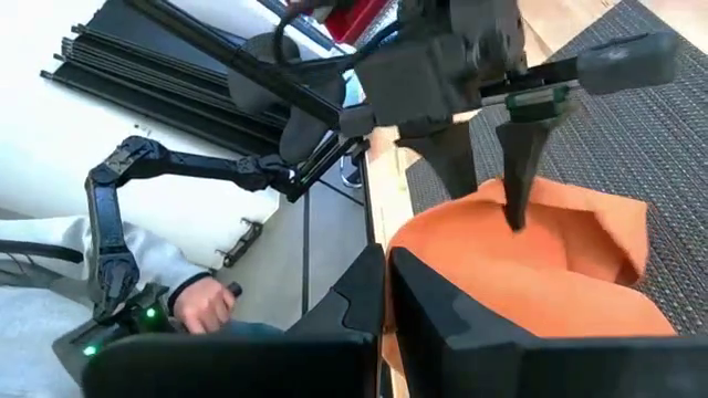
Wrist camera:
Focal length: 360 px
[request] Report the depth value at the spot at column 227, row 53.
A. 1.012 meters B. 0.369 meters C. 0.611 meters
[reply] C
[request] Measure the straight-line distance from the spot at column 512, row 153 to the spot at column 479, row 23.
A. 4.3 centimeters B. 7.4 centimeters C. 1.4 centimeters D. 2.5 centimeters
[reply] B
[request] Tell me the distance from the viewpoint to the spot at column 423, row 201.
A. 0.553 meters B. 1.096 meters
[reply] A
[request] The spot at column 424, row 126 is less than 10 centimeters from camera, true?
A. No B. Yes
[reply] A
